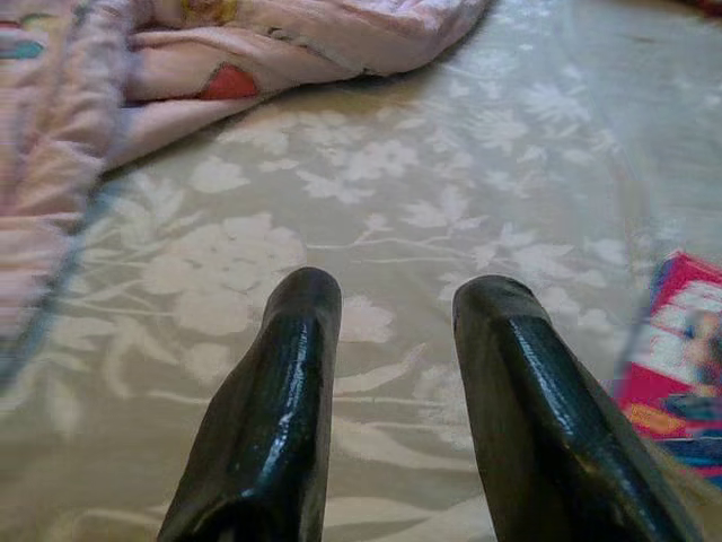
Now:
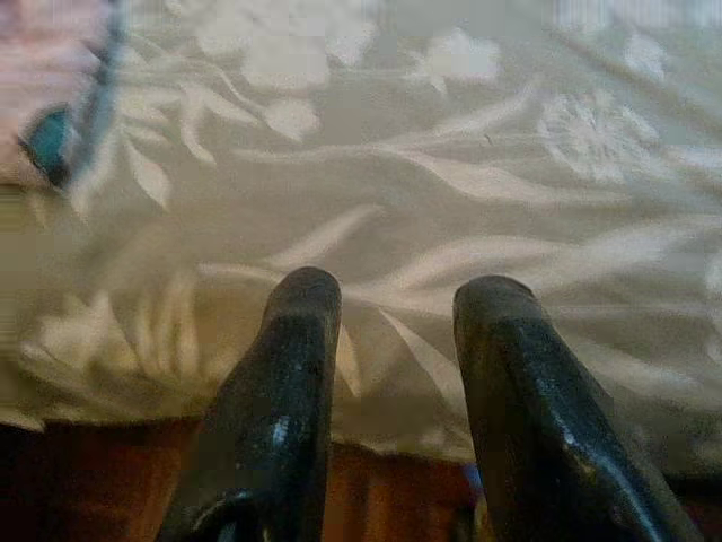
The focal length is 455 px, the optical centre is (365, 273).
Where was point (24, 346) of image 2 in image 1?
out of view
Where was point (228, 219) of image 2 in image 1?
[126, 460]
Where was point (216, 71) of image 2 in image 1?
[150, 310]
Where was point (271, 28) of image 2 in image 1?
[207, 277]
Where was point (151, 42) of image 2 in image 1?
[100, 275]
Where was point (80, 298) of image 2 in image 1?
out of view
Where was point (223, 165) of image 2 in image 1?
[135, 403]
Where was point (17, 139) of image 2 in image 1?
out of view
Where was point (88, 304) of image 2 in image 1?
out of view
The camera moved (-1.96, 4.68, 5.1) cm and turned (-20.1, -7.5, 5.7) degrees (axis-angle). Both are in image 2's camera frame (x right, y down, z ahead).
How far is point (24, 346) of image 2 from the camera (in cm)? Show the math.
In image 1: out of view, so can't triangulate
Depth ≈ 23.5 cm
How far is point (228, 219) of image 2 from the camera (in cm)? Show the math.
In image 1: (126, 460)
Lens distortion: small
Without the rotation = (126, 460) rotated by (20.1, 7.5, -5.7) degrees = (222, 303)
Parallax in y = 303 - 219 = 84 px
Pixels from centre = 303 - 273 = 30 px
Depth = (focal length * move down - pixels from centre * move ahead) / parallax = (455 * 4.68 - 30 * 5.1) / 84 = (2129.4 - 153) / 84 = 1976.4 / 84 = 23.5 cm
